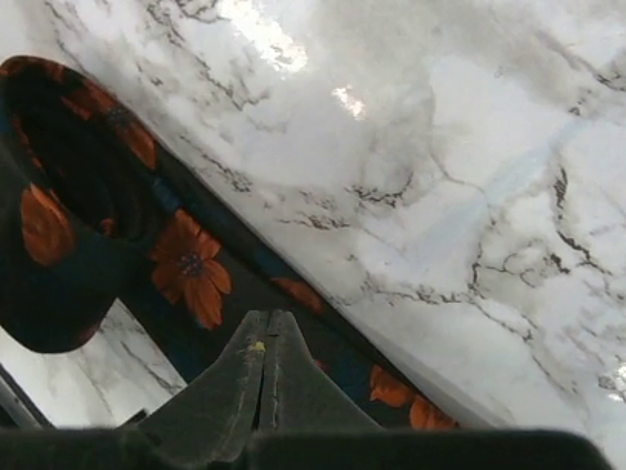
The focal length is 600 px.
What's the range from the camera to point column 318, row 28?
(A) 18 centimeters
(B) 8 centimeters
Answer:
(A) 18 centimeters
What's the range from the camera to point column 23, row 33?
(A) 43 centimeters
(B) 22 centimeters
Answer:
(B) 22 centimeters
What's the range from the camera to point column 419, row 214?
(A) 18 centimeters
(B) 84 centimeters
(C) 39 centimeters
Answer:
(A) 18 centimeters
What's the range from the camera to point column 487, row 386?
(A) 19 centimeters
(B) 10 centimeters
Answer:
(A) 19 centimeters
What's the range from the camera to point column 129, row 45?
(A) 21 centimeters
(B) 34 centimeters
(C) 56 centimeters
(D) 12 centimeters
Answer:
(A) 21 centimeters
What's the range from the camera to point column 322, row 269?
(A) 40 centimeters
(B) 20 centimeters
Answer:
(B) 20 centimeters
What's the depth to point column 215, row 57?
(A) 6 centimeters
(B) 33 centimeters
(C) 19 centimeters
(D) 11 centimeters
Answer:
(C) 19 centimeters
